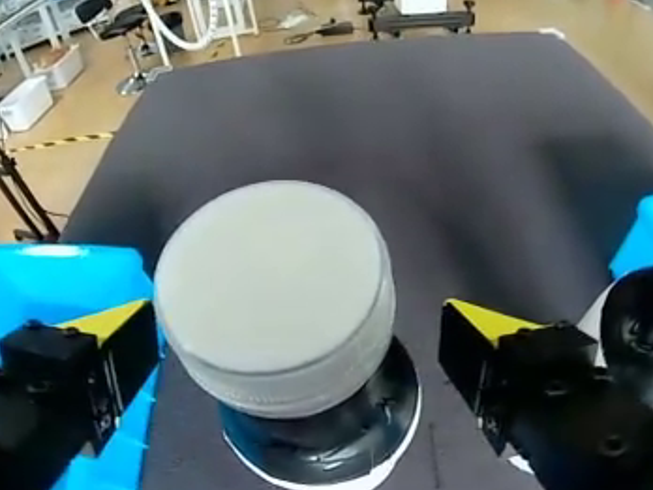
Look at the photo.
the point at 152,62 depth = 2.262 meters
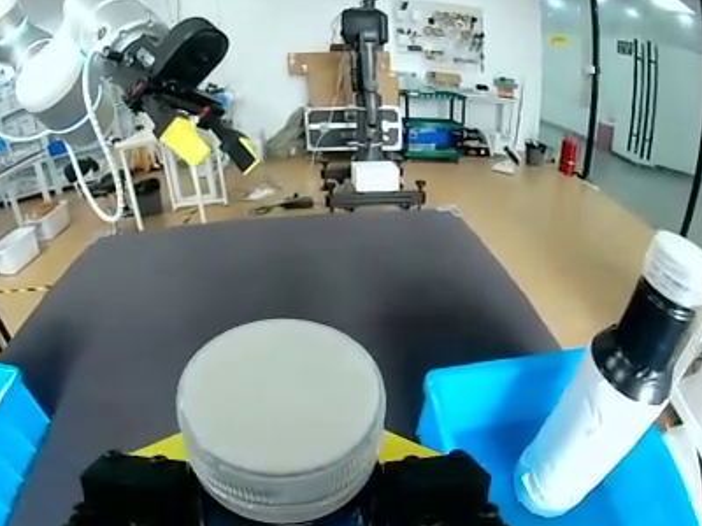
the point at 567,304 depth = 1.687 meters
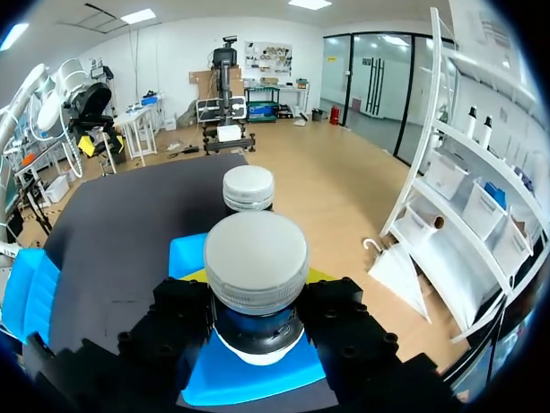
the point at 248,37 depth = 2.731 meters
